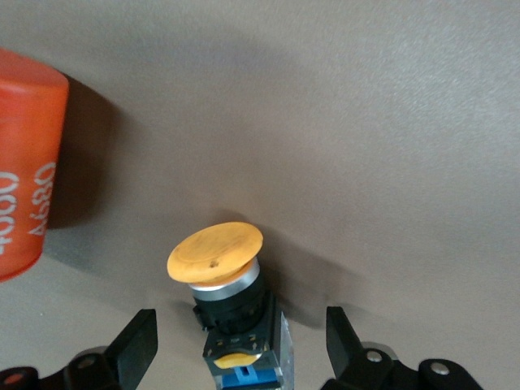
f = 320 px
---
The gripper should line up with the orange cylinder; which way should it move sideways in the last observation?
Left.
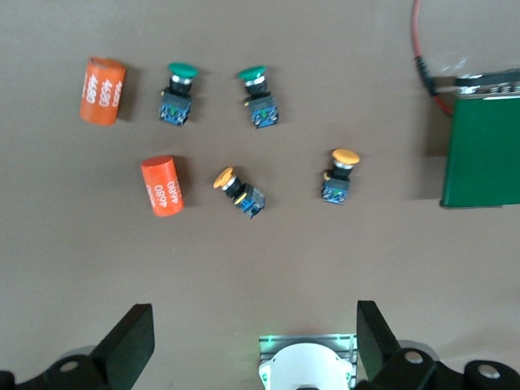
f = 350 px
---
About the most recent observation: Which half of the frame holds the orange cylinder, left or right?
Left.
